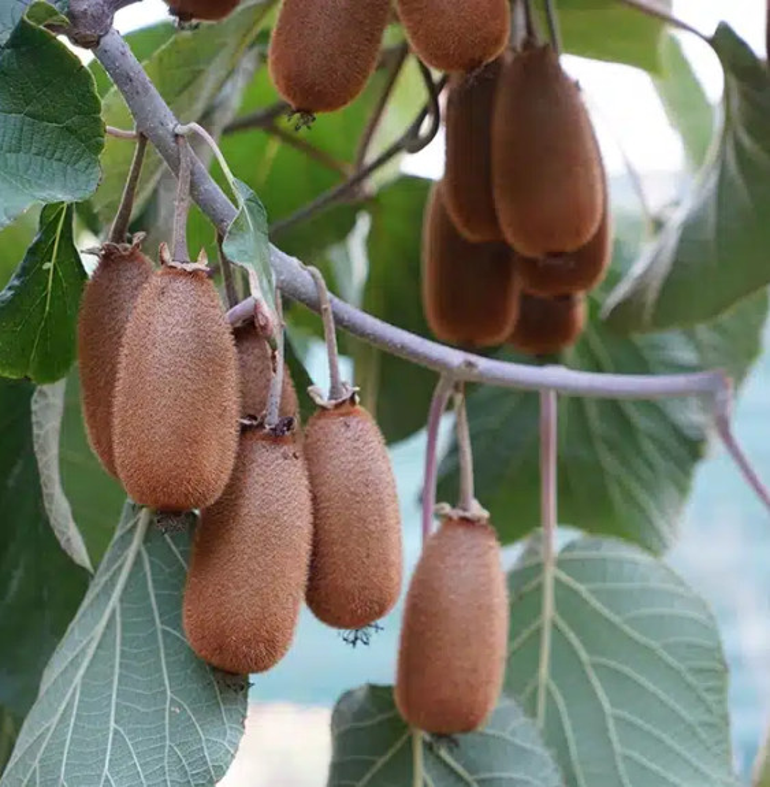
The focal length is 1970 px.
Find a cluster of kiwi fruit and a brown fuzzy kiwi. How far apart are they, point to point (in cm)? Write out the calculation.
Cluster of kiwi fruit: at (234, 464), depth ≈ 54.5 cm
Brown fuzzy kiwi: at (177, 396), depth ≈ 52.3 cm
Gap across the image ≈ 2.3 cm
Depth gap = 54.5 − 52.3 = 2.2 cm
Distance = √(gap across the image² + depth gap²) = √(2.3² + 2.2²) = 3.2 cm
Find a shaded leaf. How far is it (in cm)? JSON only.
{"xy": [51, 468], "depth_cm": 65.9}
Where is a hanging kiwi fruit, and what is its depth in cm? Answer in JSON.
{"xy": [465, 282], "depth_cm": 71.3}
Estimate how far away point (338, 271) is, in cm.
95.6
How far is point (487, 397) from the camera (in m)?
0.888
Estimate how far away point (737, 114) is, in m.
0.736
